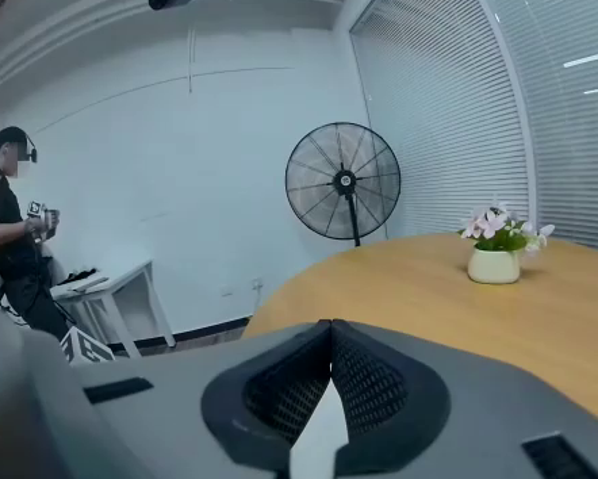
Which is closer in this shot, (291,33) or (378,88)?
(378,88)

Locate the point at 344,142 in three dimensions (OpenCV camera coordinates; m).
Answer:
(0.286, -0.635, 1.223)

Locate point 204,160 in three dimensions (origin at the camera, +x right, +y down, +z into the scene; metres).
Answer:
(-0.749, -0.600, 1.487)

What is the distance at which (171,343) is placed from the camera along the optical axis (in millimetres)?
1659

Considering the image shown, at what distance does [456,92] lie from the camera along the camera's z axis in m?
0.657

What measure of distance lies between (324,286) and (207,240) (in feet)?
4.305

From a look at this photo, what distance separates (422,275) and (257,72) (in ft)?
6.209

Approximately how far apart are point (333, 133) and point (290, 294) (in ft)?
3.613

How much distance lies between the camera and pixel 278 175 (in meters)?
1.589

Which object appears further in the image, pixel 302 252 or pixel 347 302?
pixel 302 252

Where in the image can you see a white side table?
[118, 286]

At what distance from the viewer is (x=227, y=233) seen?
63.79 inches

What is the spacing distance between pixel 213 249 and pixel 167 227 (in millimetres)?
411

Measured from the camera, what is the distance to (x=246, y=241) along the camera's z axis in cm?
165.8

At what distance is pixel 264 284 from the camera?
175.5 centimetres

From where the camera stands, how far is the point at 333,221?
1387 millimetres

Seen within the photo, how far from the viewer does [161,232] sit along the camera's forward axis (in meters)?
1.531

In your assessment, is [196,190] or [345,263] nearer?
[345,263]
